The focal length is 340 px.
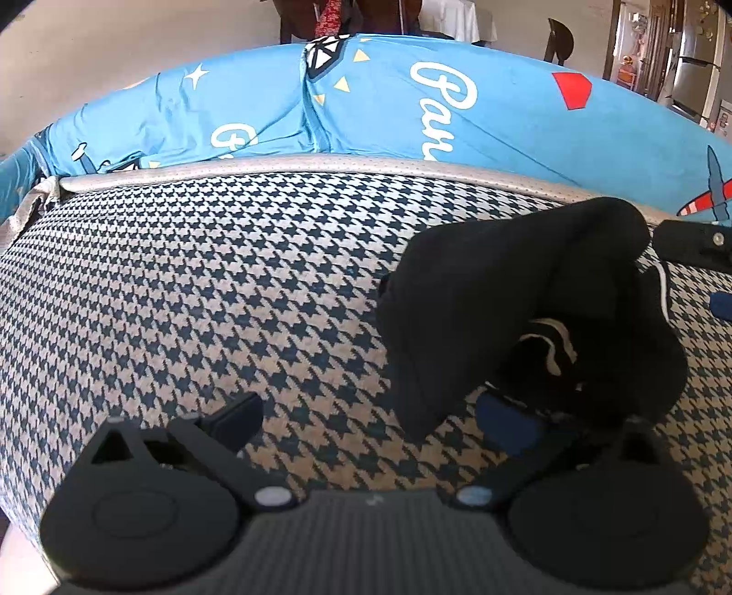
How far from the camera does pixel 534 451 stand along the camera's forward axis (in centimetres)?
7.4

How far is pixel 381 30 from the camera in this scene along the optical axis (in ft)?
3.401

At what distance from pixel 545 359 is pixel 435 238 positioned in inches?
3.83

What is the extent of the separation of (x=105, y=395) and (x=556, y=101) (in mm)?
561

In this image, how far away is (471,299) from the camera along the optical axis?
0.567 feet

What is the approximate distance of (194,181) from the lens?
15.81 inches

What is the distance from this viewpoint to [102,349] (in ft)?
0.770

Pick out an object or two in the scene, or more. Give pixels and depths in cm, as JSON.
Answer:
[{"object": "blue cover", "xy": [502, 115], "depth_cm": 34.2}, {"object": "houndstooth cushion", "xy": [206, 284], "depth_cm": 28.0}, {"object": "black garment", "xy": [502, 293], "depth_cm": 16.8}]

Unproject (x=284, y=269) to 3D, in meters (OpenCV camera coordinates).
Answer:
(-0.077, -0.040, 0.287)

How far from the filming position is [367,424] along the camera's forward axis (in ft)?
0.662

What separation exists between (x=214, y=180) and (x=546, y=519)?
18.97 inches

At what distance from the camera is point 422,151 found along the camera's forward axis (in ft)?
1.274

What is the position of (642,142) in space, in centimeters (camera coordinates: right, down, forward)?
(36.4, -23.4, 30.7)

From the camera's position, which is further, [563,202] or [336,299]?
[563,202]

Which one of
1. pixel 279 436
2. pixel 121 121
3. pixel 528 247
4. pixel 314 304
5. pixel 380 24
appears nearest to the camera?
pixel 528 247

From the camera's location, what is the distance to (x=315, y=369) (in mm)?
227

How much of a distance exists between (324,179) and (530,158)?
0.259m

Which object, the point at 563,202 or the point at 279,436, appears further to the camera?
the point at 563,202
